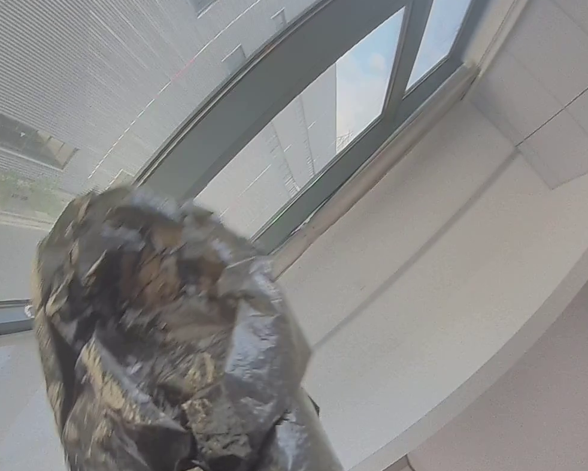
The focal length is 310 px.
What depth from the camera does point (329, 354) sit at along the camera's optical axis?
2.427m

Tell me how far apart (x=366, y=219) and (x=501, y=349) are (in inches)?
60.01

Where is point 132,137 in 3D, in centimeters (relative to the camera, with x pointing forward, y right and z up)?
(79.3, -43.7, 29.2)

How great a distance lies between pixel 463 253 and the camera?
2.388 m

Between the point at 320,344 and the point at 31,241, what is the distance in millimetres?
2145

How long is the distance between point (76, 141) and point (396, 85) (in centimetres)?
182.8

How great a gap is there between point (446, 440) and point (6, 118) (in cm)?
307.9

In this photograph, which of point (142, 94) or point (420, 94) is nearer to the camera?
point (142, 94)

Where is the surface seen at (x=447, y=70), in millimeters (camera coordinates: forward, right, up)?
(2344, 1250, 1350)

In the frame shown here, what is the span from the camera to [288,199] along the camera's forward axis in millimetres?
2321

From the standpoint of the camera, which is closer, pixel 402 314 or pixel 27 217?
pixel 27 217

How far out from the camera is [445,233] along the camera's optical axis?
2.459 metres

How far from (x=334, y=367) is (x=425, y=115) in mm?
2076

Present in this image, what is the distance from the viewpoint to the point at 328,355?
242.9 cm

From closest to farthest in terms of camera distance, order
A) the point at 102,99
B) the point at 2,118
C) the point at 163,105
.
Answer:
the point at 2,118
the point at 102,99
the point at 163,105

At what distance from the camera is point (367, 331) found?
2405 mm

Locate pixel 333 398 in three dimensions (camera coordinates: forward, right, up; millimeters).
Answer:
(2325, 361, -1313)

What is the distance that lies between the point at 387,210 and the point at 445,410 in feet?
5.443

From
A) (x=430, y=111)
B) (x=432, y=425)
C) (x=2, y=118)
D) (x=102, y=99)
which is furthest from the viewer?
(x=430, y=111)

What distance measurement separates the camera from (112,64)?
0.592 m

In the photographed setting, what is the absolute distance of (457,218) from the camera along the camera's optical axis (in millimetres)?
2469

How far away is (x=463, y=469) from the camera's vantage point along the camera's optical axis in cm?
197.8
